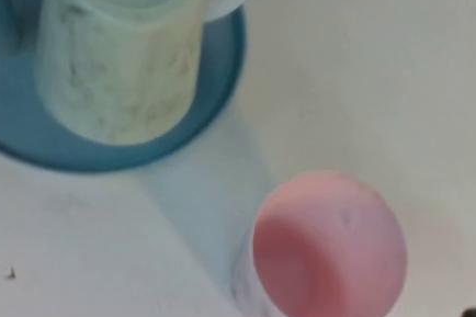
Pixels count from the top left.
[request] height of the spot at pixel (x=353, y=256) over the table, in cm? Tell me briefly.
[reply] Its height is 4.5 cm.
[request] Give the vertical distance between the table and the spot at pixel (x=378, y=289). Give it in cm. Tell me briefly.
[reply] It's 6.9 cm up.
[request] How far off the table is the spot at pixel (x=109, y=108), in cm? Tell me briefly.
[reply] It's 9.2 cm up.
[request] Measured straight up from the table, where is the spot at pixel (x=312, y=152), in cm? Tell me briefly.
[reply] It's 0.0 cm up.
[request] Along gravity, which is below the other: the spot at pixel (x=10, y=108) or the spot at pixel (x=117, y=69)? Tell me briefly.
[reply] The spot at pixel (x=10, y=108) is lower.
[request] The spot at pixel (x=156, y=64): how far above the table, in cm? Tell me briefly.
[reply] Its height is 11.9 cm.
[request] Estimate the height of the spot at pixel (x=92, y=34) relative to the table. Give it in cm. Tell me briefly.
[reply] Its height is 13.1 cm.
